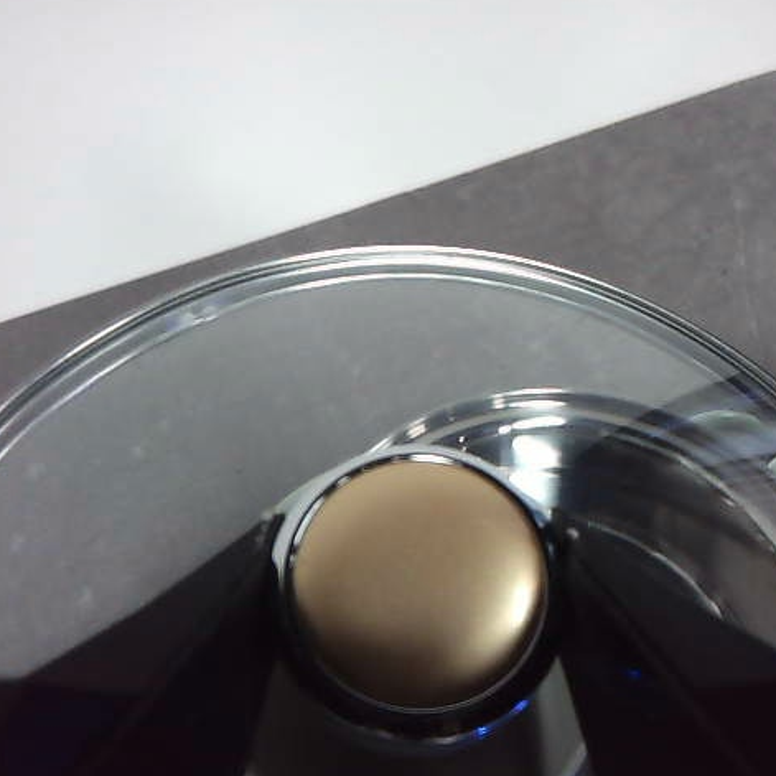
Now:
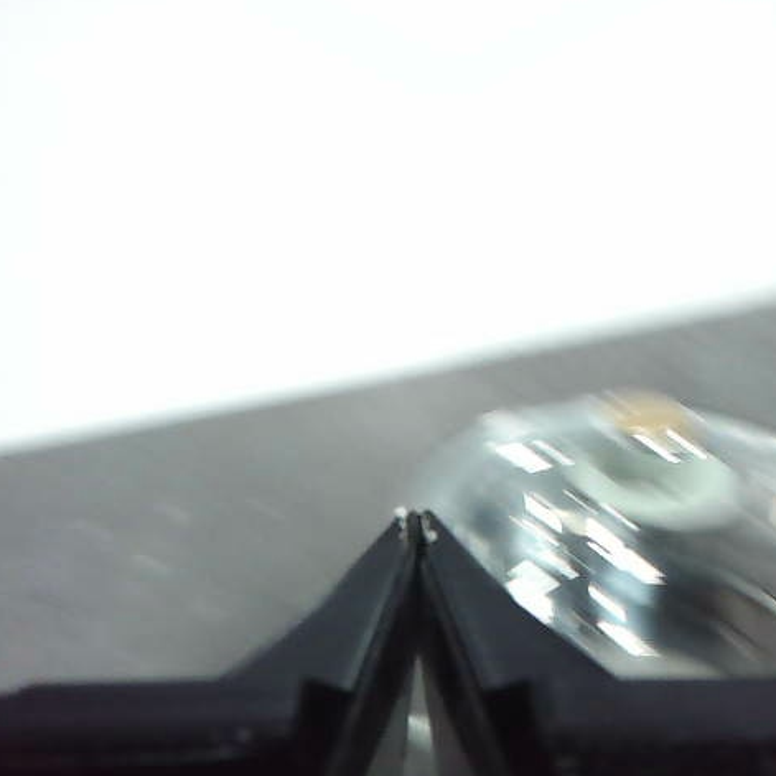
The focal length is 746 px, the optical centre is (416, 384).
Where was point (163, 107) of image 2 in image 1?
out of view
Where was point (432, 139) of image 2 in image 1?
out of view
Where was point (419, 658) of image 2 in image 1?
on the gripper
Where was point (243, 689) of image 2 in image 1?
on the gripper
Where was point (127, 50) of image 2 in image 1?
out of view
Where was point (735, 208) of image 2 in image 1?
[663, 27]
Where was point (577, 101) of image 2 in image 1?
out of view
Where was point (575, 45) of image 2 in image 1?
out of view
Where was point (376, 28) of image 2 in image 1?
out of view
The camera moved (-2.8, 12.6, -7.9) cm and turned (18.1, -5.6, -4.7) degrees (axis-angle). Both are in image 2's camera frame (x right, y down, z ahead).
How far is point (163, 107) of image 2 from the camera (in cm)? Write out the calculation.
Same point in image 1: out of view, so can't triangulate
Estimated depth ≈ 70.0 cm
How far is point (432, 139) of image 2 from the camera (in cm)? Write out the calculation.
Same point in image 1: out of view, so can't triangulate
Estimated depth ≈ 78.8 cm
